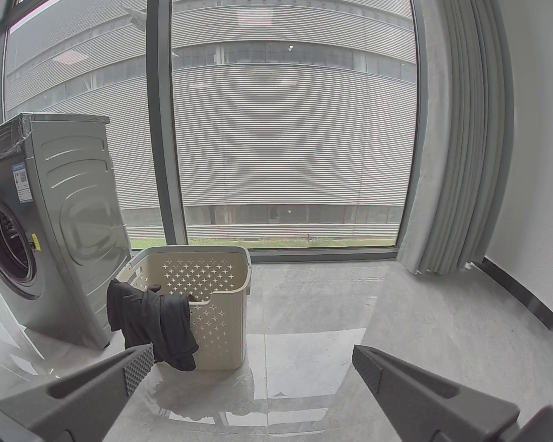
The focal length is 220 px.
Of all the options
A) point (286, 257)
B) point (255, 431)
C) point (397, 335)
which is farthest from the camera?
point (286, 257)

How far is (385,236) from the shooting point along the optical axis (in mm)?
1452

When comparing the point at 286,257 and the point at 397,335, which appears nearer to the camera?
the point at 397,335

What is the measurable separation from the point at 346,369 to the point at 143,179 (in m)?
1.359

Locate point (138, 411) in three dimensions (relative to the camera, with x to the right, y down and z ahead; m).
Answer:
(-0.390, 0.564, 0.401)

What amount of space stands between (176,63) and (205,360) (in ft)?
4.540

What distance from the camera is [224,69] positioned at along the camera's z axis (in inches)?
38.85

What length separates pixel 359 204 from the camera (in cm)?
134.7

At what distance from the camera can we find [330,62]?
1.029 m

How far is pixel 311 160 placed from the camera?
122.1 centimetres

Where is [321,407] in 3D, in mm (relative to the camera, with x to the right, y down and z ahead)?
(153, 545, 494)

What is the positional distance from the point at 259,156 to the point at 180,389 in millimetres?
1134

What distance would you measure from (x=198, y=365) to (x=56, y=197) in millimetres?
682

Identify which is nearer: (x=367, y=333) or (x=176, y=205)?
(x=367, y=333)

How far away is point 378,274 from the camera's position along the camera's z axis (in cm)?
121.4

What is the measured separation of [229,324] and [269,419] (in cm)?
31.3

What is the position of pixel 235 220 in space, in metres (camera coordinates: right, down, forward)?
(-0.248, -0.007, 1.292)

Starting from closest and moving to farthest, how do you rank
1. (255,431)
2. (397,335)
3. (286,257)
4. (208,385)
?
(255,431), (208,385), (397,335), (286,257)

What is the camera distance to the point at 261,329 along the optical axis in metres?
0.795

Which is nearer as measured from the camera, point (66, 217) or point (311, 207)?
point (66, 217)

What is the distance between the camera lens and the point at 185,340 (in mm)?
447

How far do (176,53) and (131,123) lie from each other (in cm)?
46.0

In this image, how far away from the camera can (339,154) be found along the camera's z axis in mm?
1223
